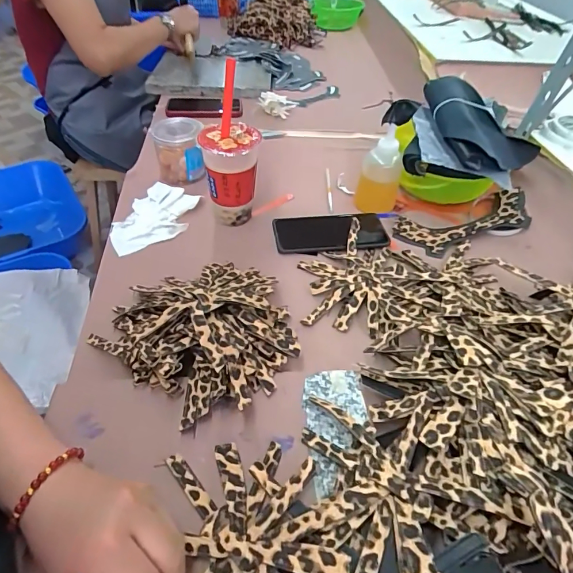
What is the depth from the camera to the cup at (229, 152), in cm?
56.7
